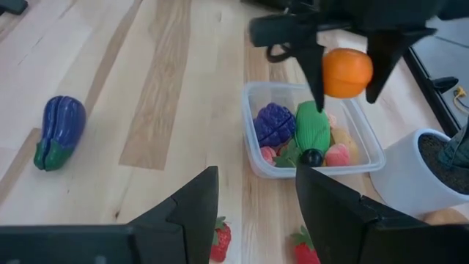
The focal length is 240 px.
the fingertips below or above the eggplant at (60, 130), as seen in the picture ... Below.
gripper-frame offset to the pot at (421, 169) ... 0.200 m right, 0.077 m down, 0.141 m forward.
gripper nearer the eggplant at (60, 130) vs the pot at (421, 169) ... The eggplant.
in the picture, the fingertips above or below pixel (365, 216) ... Above.
